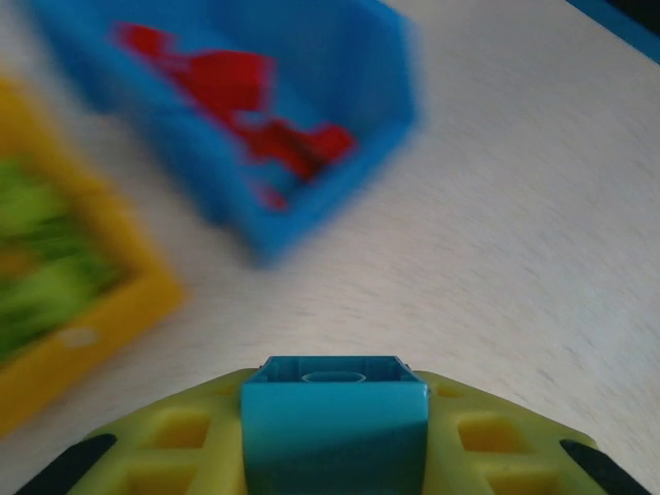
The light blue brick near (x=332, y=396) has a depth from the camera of 67 mm.
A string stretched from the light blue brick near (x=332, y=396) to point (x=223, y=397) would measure 22 mm.
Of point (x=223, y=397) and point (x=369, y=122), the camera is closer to point (x=223, y=397).
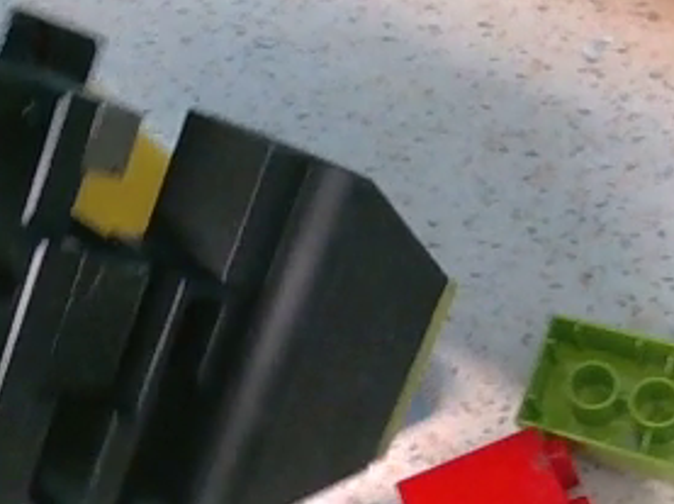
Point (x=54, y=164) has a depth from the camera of 116 mm.
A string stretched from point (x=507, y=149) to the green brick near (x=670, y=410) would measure 102 mm.
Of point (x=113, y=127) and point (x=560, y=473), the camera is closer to point (x=113, y=127).
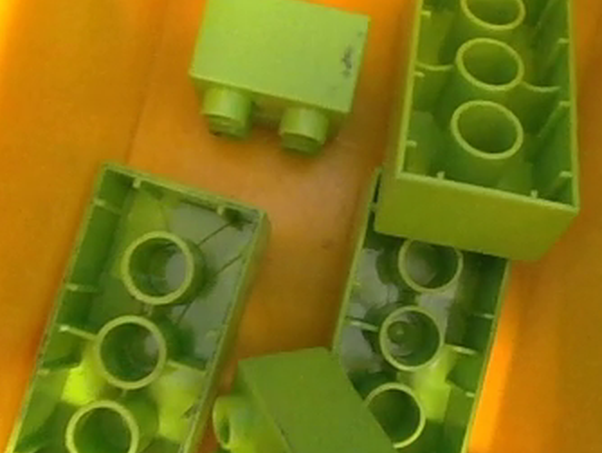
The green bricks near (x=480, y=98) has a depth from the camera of 134 mm.
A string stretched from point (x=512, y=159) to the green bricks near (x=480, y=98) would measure 13 mm.
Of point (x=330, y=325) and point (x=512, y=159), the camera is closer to point (x=512, y=159).
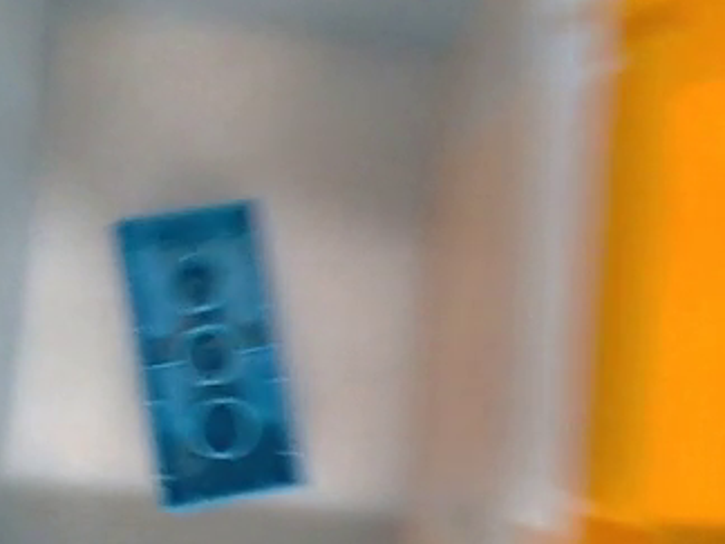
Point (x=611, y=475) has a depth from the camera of 139 mm.
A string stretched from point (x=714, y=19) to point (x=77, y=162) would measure 149 mm.
